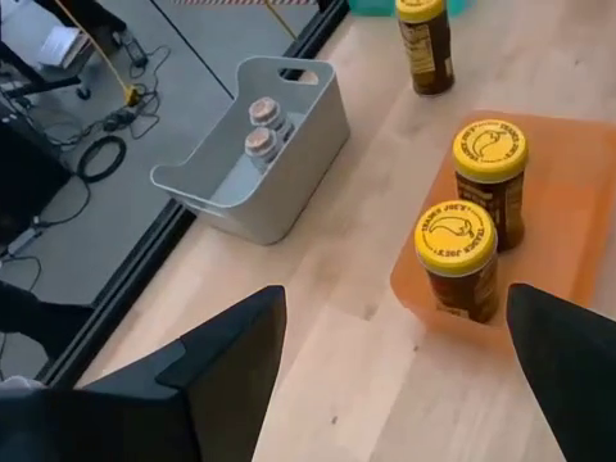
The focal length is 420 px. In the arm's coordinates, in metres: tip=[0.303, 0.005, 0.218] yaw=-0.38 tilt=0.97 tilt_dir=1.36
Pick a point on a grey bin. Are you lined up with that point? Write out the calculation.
Grey bin: pixel (248, 200)
Where the gripper would land, going straight down: (445, 439)
Offset right in the image ~ -0.143 m
Offset up in the image ~ 0.184 m
Image right, in the arm's axes = (cos(yaw), sin(yaw)) = (cos(-0.38), sin(-0.38)) = (0.929, -0.371)
Image up, in the arm's axes = (-sin(yaw), cos(yaw)) = (0.371, 0.929)
Move = offset right * image right + offset up * image up = -0.143 * (0.929, -0.371) + 0.184 * (0.371, 0.929) = (-0.065, 0.224) m
Goal = tip + move = (0.303, 0.005) + (-0.065, 0.224) = (0.238, 0.229) m
Length of the move = sqrt((-0.065)**2 + 0.224**2) = 0.233 m
Lined up (within 0.02 m)? 0.233 >= 0.02, so no
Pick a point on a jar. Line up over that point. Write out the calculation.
Jar: pixel (456, 236)
Where the gripper would land, going straight down: (445, 439)
Offset right in the image ~ 0.025 m
Offset up in the image ~ 0.094 m
Image right, in the arm's axes = (cos(yaw), sin(yaw)) = (cos(-0.38), sin(-0.38)) = (0.929, -0.371)
Image up, in the arm's axes = (-sin(yaw), cos(yaw)) = (0.371, 0.929)
Move = offset right * image right + offset up * image up = 0.025 * (0.929, -0.371) + 0.094 * (0.371, 0.929) = (0.058, 0.078) m
Goal = tip + move = (0.303, 0.005) + (0.058, 0.078) = (0.361, 0.083) m
Length of the move = sqrt(0.058**2 + 0.078**2) = 0.097 m
Lined up before moving (within 0.02 m)? 0.097 >= 0.02, so no
